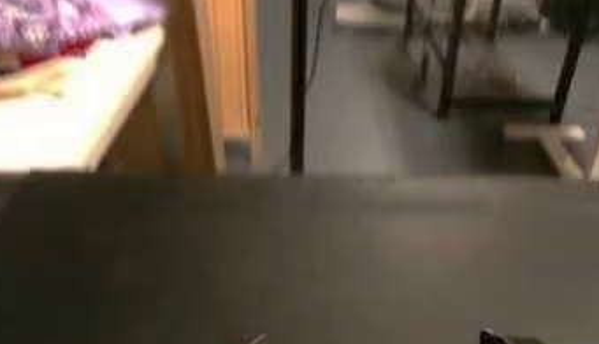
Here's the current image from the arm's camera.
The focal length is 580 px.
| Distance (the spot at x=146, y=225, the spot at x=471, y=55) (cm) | 288.5 |
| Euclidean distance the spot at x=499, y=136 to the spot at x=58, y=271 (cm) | 212.9 |
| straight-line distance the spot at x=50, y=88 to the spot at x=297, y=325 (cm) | 43.3 |
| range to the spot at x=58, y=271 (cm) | 41.0 |
